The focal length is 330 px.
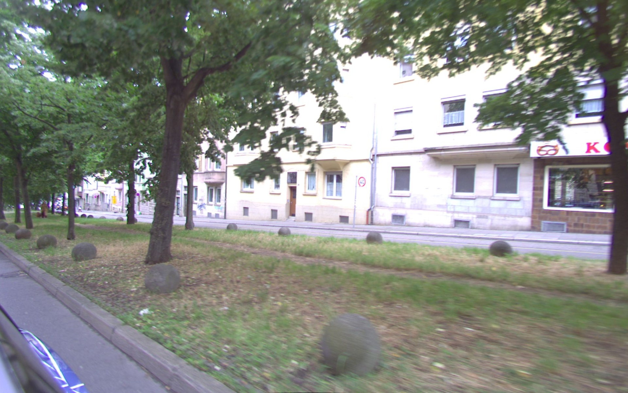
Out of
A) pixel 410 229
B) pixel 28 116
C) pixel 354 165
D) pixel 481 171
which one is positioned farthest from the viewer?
pixel 354 165

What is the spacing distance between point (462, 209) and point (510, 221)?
7.35ft

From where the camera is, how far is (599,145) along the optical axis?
12732 mm

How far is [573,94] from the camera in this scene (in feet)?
17.5

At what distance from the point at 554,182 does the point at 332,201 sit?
12402 millimetres

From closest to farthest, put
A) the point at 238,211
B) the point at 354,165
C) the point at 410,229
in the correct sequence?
the point at 410,229 < the point at 354,165 < the point at 238,211

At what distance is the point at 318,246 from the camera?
30.5 feet

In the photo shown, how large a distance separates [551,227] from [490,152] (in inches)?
162

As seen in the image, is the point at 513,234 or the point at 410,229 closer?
the point at 513,234

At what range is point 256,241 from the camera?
10.9 meters

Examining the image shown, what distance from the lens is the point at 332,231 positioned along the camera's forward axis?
19.3 meters

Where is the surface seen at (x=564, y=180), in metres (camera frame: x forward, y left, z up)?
(16.45, -12.87, 0.74)

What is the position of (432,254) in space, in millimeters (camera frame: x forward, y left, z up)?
(7981, -3027, -1404)

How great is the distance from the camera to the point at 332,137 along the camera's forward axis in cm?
2139

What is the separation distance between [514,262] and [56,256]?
1105cm

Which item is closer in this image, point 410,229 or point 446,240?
point 446,240

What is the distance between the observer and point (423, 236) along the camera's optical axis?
1564cm

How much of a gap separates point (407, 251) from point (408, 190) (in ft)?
38.4

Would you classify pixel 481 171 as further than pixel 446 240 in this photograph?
Yes

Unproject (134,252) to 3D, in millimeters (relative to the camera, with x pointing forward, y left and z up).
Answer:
(9066, 4857, -1541)

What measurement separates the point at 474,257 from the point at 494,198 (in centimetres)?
983

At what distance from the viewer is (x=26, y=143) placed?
16103mm

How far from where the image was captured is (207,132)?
30.0ft
